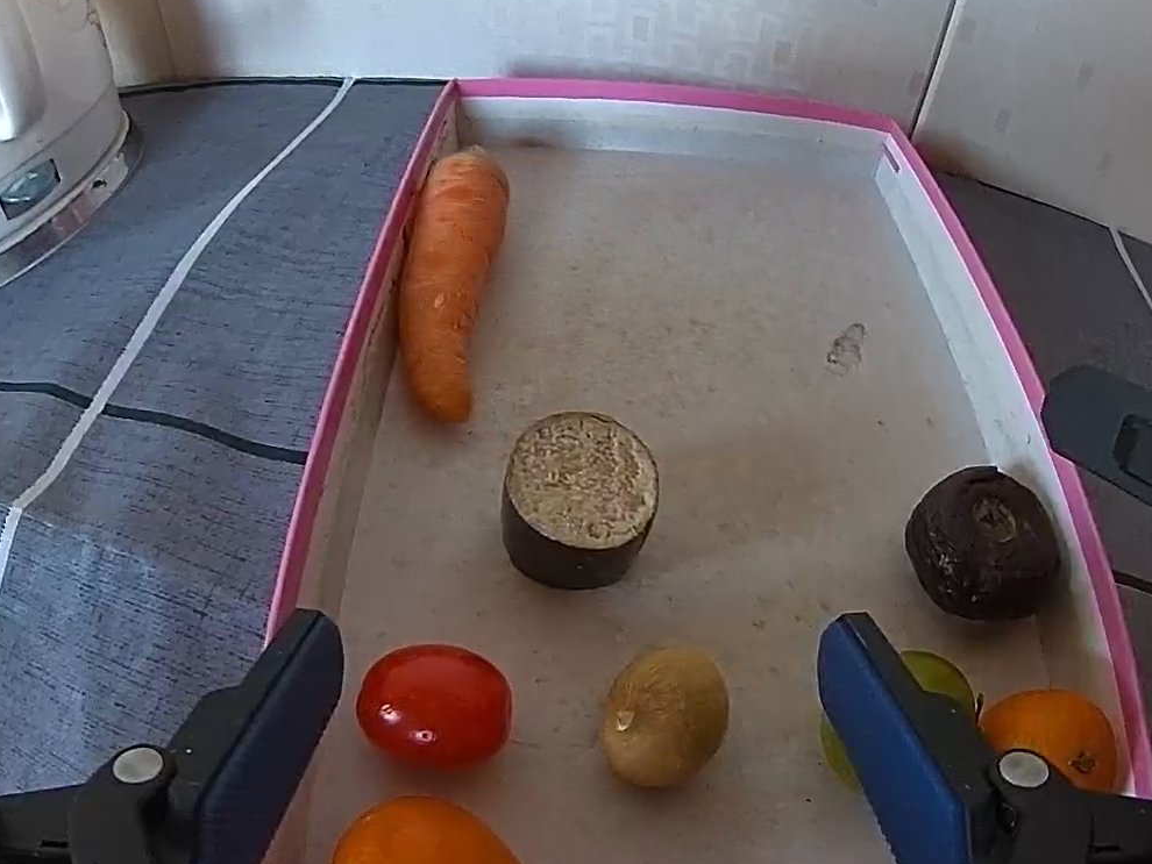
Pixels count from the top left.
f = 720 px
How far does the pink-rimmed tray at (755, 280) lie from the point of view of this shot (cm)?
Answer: Its depth is about 23.4 cm.
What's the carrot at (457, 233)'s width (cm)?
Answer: About 2.4 cm.
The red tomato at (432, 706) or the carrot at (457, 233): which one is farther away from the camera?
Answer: The carrot, I'd say.
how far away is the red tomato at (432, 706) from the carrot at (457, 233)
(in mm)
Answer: Somewhere around 135 mm.
